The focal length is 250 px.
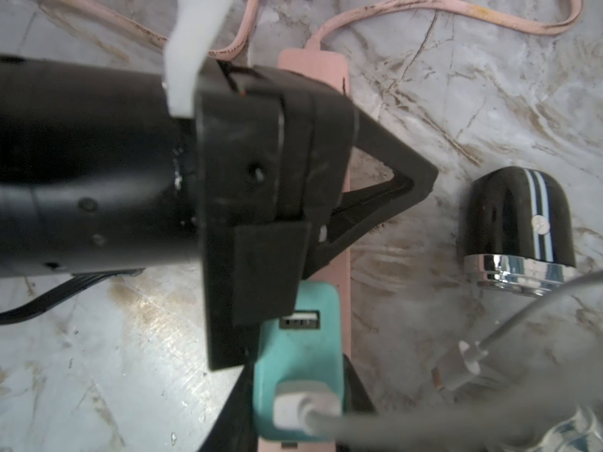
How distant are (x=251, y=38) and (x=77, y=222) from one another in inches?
7.00

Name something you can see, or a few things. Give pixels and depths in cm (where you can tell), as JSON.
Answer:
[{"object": "teal charger block", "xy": [300, 344]}, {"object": "chrome ring", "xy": [510, 269]}, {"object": "pink power strip", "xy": [313, 65], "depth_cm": 15.1}, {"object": "white USB plug", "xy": [293, 410], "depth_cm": 6.4}]

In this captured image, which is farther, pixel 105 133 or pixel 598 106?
pixel 598 106

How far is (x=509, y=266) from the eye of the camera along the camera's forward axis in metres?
0.142

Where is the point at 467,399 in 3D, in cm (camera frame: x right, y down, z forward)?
(10.0, 9.7, 15.4)

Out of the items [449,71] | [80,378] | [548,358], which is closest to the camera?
[80,378]

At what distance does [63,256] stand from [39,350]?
0.420 feet

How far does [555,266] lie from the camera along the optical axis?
139 millimetres

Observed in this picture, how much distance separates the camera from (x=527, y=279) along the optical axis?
0.140 m

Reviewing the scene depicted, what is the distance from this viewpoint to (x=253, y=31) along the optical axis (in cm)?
18.4

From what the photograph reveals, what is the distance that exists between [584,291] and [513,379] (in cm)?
7.7

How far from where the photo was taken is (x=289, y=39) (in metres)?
0.186

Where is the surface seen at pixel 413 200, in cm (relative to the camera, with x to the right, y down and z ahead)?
(5.3, -1.2, 12.2)

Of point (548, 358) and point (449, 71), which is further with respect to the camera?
point (449, 71)

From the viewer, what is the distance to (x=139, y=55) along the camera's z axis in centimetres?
17.4

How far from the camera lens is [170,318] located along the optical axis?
0.147 metres

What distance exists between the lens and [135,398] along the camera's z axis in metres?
0.139

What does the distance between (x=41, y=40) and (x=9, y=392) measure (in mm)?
207
